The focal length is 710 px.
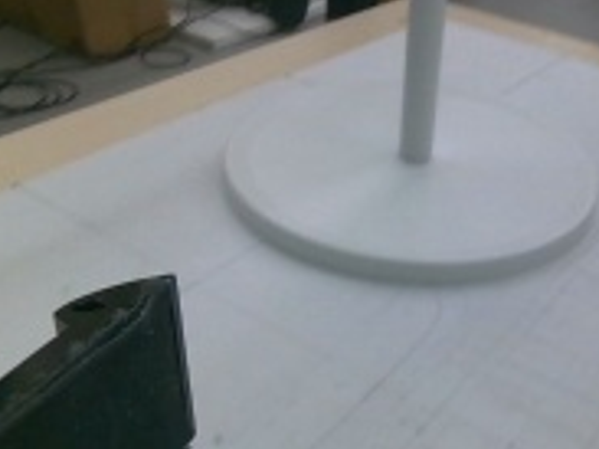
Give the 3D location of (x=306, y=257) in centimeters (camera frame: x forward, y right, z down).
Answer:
(33.9, 0.4, 1.6)

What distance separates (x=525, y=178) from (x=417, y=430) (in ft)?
0.609

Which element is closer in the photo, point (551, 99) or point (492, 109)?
point (492, 109)

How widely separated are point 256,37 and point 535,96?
1.904 meters

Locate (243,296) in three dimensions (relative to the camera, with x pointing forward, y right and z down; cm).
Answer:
(32.0, -2.2, 3.2)

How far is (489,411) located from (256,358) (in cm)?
9.3

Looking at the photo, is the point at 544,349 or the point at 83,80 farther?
the point at 83,80

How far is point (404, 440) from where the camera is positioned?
0.250 m

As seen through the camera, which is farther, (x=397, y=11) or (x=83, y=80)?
(x=83, y=80)

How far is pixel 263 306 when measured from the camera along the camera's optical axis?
1.030 ft

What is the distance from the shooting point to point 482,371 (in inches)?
10.83

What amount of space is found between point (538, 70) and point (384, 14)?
0.658ft

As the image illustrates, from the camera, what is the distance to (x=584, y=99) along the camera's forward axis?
1.625 ft

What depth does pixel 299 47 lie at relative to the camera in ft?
1.992

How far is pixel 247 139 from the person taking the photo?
0.418 meters

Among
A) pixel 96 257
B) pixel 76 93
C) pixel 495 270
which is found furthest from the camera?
pixel 76 93

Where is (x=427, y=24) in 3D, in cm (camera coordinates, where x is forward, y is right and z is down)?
(35.5, 6.4, -10.0)

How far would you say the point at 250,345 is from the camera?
0.967 feet

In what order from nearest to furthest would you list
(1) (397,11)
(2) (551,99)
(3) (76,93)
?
(2) (551,99) → (1) (397,11) → (3) (76,93)

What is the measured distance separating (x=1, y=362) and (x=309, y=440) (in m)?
0.123

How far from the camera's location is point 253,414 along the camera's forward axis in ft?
0.866

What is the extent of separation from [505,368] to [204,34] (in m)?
2.128

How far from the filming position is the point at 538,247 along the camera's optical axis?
326mm
